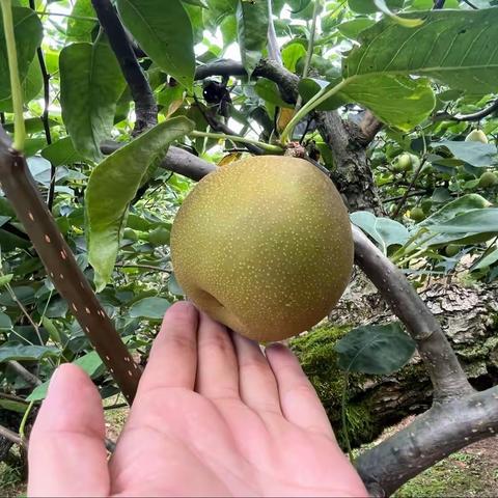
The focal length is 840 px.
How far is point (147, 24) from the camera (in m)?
0.525
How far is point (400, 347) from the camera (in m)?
0.603
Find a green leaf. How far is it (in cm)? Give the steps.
Position in the image: (122, 192)
Edge pixels: (95, 283), (174, 117)
Span in the image = sqrt((174 - 95)^2 + (283 - 117)^2) = 184 px
Actual span ≈ 10.3 cm
Depth = focal length * actual span / span in the image = 840 * 10.3 / 184 = 47.0 cm
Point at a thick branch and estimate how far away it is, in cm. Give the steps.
Position in the image: (413, 320)
Edge pixels: (355, 226), (461, 396)
Span in the image = sqrt((461 - 355)^2 + (396 - 226)^2) = 200 px
Actual span ≈ 13.3 cm
Depth = focal length * actual span / span in the image = 840 * 13.3 / 200 = 55.9 cm
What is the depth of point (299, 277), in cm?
47.2
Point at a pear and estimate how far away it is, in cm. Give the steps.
Position in the image: (263, 247)
Edge pixels: (231, 164), (298, 332)
Span in the image = sqrt((298 - 231)^2 + (332 - 164)^2) = 181 px
Actual span ≈ 10.3 cm
Depth = focal length * actual span / span in the image = 840 * 10.3 / 181 = 47.8 cm
